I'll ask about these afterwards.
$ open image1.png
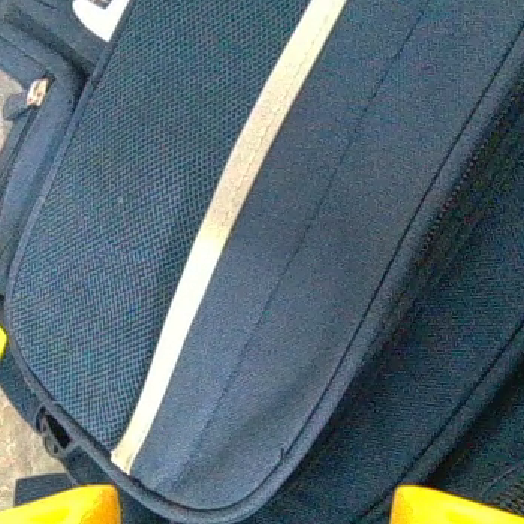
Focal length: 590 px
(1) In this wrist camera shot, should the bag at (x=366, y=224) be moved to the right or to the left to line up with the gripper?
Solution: left
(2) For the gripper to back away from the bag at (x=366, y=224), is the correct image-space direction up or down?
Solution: down
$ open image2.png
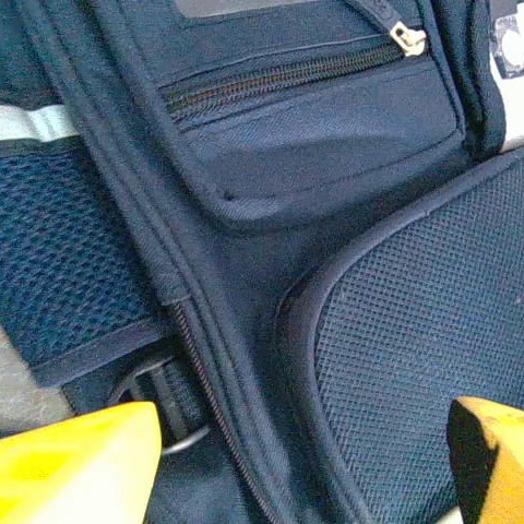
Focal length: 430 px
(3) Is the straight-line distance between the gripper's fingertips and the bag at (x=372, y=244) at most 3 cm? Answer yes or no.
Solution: no
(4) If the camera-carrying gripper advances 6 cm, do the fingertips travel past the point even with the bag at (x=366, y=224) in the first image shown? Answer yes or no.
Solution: no
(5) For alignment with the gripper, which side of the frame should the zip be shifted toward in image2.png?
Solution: right
